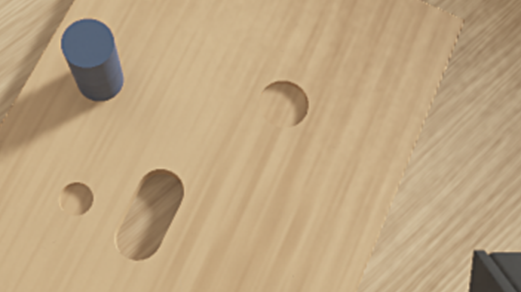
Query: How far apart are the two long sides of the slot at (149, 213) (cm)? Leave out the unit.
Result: 1.9
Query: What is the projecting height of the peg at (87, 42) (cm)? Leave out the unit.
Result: 3.7
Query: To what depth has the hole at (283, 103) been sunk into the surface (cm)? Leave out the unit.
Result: 0.3
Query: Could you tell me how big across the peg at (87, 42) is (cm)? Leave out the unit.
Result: 1.9
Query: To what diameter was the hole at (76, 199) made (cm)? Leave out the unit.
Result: 1.3
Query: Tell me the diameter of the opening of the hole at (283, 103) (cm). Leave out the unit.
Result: 2.1
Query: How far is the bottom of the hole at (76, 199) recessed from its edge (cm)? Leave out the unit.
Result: 0.3
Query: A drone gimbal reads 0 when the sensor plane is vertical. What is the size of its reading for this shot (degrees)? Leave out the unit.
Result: 73
